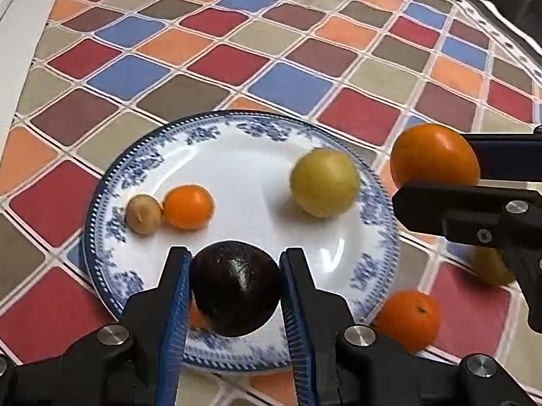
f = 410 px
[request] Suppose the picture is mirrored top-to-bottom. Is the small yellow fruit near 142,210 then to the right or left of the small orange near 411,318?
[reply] Left.
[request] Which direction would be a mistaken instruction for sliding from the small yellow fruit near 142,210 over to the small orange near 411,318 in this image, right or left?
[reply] Left.
